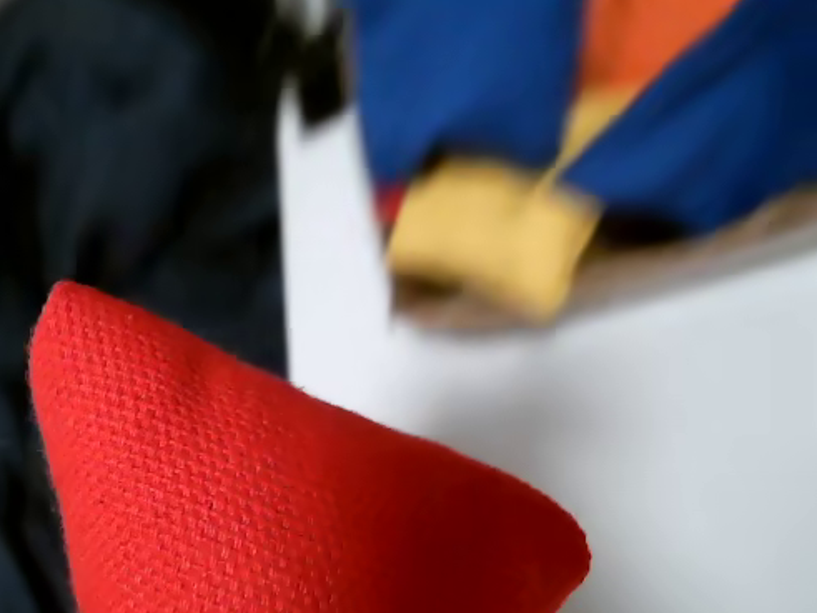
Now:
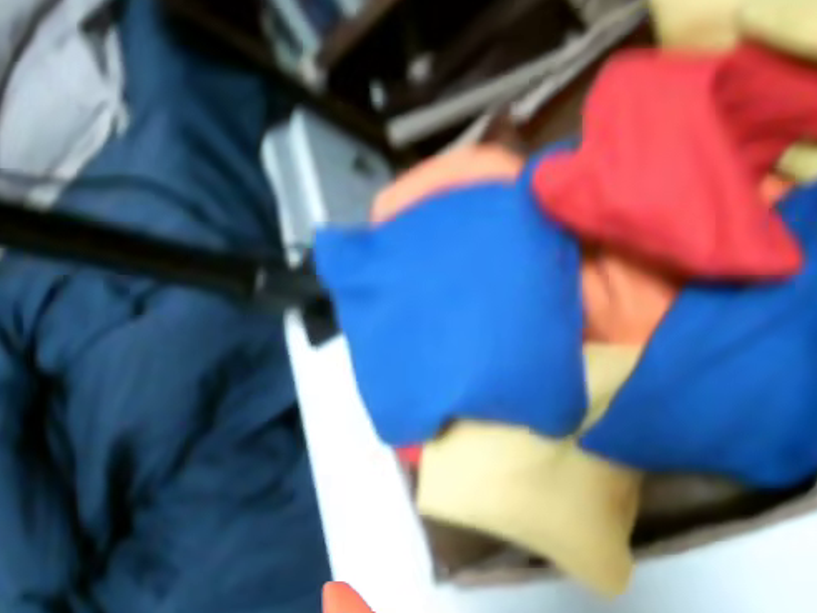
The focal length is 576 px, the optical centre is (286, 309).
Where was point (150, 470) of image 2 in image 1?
[122, 263]
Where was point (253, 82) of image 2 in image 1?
out of view
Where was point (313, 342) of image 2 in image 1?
[309, 122]
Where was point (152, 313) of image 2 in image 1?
[133, 108]
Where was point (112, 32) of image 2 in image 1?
out of view
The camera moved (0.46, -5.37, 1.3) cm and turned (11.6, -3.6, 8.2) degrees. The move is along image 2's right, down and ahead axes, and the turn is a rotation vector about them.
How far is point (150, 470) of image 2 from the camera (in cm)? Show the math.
Same point in image 1: (122, 263)
Lens distortion: small
Corrected for the turn = (122, 263) rotated by (-11.6, 3.6, -8.2) degrees = (163, 401)
Parallax in y = 401 - 470 = -69 px
Pixels from centre = 401 - 309 = 92 px
Depth = (focal length · move down - pixels from centre · move ahead) / parallax = (576 · (-5.37) - 92 · 1.3) / (-69) = (-3093.12 - 119.6) / (-69) = -3212.72 / (-69) = 46.6 cm
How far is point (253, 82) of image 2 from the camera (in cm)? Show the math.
Same point in image 1: out of view, so can't triangulate
Estimated depth ≈ 75.1 cm
